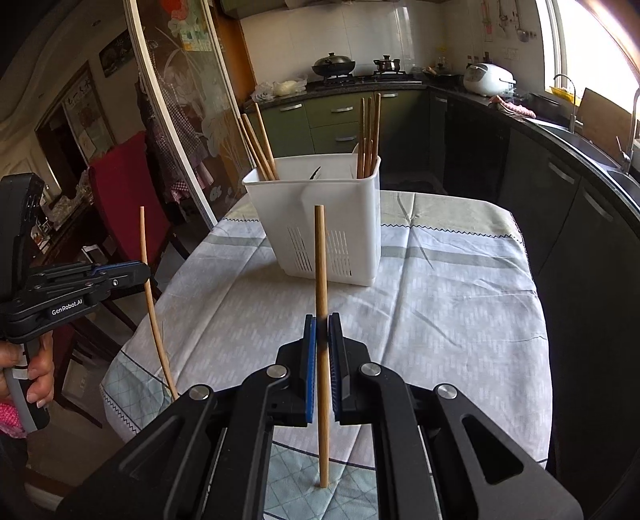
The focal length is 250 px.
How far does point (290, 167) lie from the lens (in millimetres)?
280

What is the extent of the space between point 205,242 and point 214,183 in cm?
72.7

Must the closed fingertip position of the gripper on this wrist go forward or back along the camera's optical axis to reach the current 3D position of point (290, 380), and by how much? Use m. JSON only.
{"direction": "back", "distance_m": 0.050}

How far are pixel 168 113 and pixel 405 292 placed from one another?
937 mm

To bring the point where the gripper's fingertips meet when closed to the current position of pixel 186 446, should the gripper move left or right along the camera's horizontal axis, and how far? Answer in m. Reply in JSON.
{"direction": "left", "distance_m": 0.035}

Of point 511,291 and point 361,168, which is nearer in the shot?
point 361,168

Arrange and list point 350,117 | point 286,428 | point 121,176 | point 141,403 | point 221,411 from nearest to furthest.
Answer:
1. point 221,411
2. point 286,428
3. point 141,403
4. point 121,176
5. point 350,117

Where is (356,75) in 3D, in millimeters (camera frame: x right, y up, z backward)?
(326, 1590, -1607)

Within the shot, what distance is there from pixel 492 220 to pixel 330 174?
1.023 feet

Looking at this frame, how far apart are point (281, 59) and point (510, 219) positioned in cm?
209.4

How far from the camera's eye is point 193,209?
6.569ft

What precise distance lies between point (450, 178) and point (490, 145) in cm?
57.0

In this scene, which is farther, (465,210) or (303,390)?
(465,210)

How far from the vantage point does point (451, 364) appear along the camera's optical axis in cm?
22.3

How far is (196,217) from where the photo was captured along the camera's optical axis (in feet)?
6.773

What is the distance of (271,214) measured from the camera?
0.271 metres

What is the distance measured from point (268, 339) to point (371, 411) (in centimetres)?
24.4

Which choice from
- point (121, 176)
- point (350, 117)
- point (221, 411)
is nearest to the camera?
point (221, 411)

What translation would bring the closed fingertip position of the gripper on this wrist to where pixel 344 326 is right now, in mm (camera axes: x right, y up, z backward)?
(30, -38, -157)

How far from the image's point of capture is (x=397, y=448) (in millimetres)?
45

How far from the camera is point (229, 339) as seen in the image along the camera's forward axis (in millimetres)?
301

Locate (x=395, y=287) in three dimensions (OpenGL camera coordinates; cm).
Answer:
(10.1, -3.0, -30.9)

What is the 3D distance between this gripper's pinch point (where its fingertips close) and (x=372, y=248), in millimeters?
159

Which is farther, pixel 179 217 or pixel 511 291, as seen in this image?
pixel 179 217

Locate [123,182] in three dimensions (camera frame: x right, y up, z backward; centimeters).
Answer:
(-81.9, 34.4, -75.2)

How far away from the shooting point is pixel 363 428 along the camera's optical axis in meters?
0.199

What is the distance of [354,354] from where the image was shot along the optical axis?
0.299 feet
